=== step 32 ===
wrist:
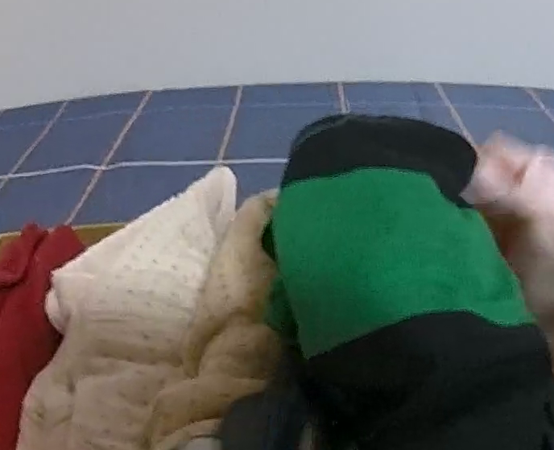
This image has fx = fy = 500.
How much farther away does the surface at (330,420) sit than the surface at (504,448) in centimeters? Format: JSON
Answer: {"estimate_cm": 2.2}
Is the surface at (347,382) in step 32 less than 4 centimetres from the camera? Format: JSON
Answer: {"estimate": false}
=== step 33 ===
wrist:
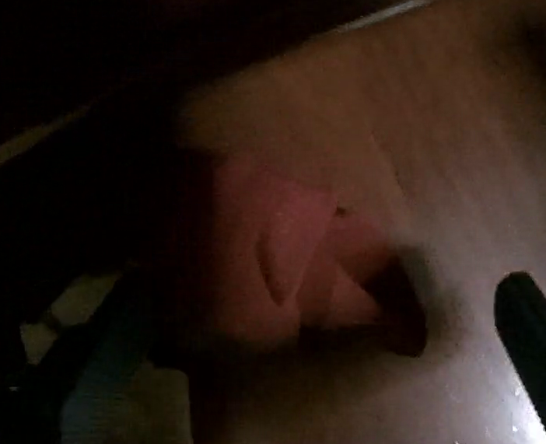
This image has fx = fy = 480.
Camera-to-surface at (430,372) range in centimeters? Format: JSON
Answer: {"estimate_cm": 15.3}
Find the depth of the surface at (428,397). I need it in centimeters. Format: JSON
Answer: {"estimate_cm": 15.2}
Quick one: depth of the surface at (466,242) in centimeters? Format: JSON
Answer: {"estimate_cm": 15.5}
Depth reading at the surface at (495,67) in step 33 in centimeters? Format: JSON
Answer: {"estimate_cm": 15.8}
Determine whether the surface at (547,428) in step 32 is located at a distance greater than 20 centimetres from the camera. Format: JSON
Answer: {"estimate": false}
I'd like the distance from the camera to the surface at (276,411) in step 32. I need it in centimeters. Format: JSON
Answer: {"estimate_cm": 9.0}
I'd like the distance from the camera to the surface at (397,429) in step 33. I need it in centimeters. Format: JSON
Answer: {"estimate_cm": 15.2}
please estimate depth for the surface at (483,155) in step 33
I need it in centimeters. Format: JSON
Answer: {"estimate_cm": 15.7}
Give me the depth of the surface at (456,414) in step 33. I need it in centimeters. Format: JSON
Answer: {"estimate_cm": 15.0}
